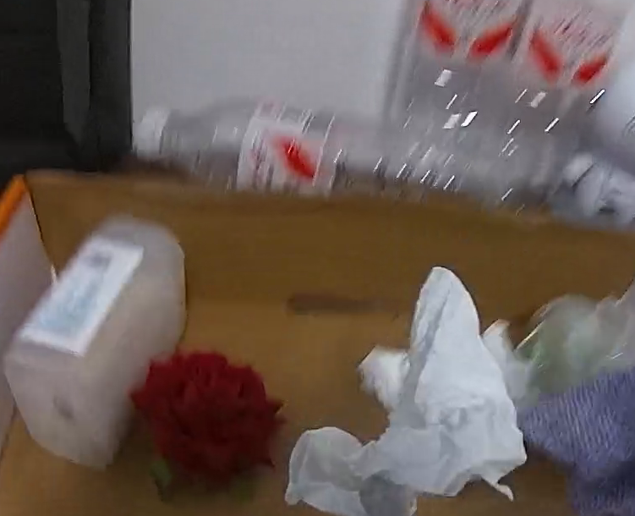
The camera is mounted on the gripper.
Looking at this photo, what's the depth of the spot at pixel (261, 158)? (Unit: cm) Round it.
Answer: 35
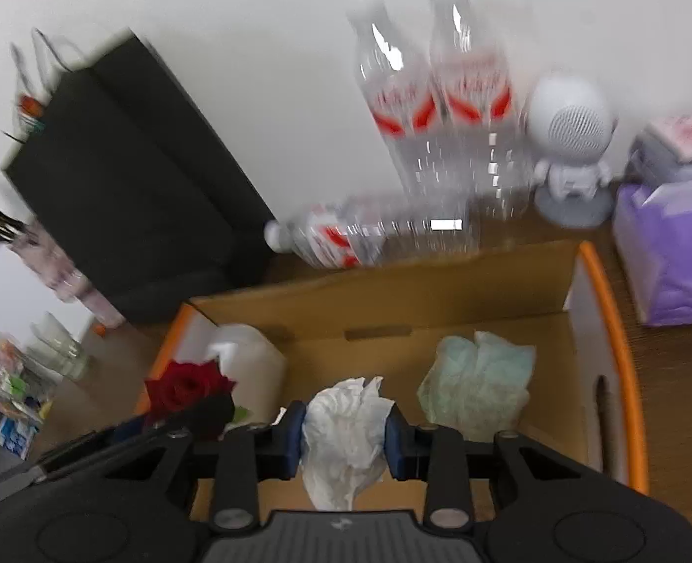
Looking at this photo, what's the depth of the spot at pixel (158, 36)? (Unit: cm) Round it.
Answer: 28
